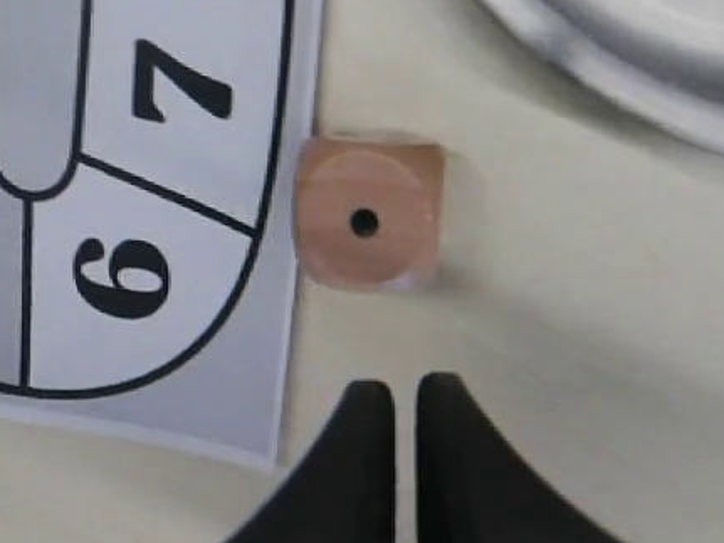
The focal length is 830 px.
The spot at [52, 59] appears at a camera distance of 191 mm.
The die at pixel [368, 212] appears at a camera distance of 163 mm.
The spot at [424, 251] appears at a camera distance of 161 mm.
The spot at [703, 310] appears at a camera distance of 186 mm.
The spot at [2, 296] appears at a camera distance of 204 mm.
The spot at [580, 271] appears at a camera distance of 188 mm.
